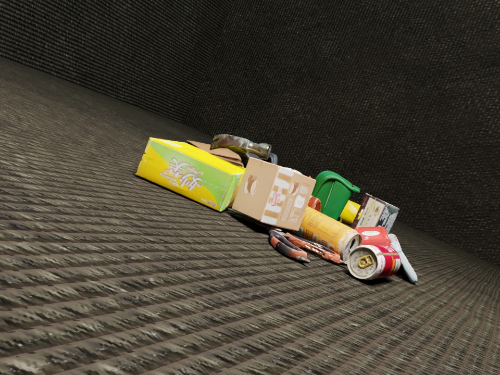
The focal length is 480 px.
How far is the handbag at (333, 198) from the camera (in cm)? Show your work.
Edges: (316, 177), (349, 199)
Physical span across the line of sight ≈ 10.8 cm
Apparent span = √((349 - 316)² + (199 - 177)²) = 40 px
Distance = focal length × physical span / apparent span = 480 × 10.8 / 40 = 129.6 cm
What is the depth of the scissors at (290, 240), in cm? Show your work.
Edges: (229, 214), (342, 259)
Physical span across the line of sight ≈ 19.1 cm
Apparent span = √((342 - 229)² + (259 - 214)²) = 122 px
Distance = focal length × physical span / apparent span = 480 × 19.1 / 122 = 75.1 cm
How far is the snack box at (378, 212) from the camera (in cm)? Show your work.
Edges: (358, 209), (393, 224)
Physical span across the line of sight ≈ 9.5 cm
Apparent span = √((393 - 358)² + (224 - 209)²) = 38 px
Distance = focal length × physical span / apparent span = 480 × 9.5 / 38 = 120.0 cm
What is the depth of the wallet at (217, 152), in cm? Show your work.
Edges: (187, 140), (242, 162)
Physical span across the line of sight ≈ 13.9 cm
Apparent span = √((242 - 187)² + (162 - 140)²) = 59 px
Distance = focal length × physical span / apparent span = 480 × 13.9 / 59 = 113.1 cm
